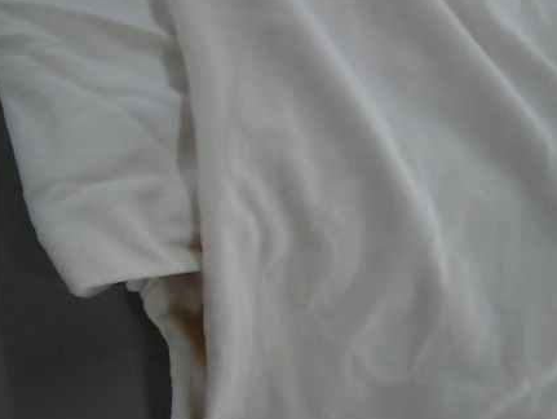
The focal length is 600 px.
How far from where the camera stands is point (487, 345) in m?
0.176

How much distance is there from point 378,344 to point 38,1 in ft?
0.426

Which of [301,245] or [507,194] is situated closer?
[301,245]

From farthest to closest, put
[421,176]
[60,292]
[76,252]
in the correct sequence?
[421,176] > [60,292] > [76,252]

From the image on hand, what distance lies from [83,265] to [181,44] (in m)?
0.067

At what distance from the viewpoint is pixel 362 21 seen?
19.1 centimetres

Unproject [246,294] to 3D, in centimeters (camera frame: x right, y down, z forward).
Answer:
(-0.8, 2.2, 15.4)

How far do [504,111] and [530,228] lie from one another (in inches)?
1.52

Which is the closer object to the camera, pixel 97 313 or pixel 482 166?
pixel 97 313

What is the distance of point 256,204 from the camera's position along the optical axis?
0.157m

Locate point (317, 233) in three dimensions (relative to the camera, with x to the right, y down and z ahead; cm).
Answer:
(1.0, 0.6, 16.1)

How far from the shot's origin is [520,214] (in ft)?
0.635

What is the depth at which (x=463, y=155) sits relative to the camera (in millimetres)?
193

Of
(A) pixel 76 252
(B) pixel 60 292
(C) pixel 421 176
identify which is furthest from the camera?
(C) pixel 421 176

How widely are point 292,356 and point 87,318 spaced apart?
0.055m

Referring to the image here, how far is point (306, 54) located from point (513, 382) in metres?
0.110

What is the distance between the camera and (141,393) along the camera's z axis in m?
0.154

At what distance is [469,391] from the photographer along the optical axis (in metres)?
0.170

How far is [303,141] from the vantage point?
0.539 feet

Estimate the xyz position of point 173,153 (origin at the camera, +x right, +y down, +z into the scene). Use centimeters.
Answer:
(-2.6, -1.4, 15.1)

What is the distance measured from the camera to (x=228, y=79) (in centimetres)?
16.1

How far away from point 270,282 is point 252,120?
0.043 metres

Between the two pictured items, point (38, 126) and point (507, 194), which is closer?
point (38, 126)
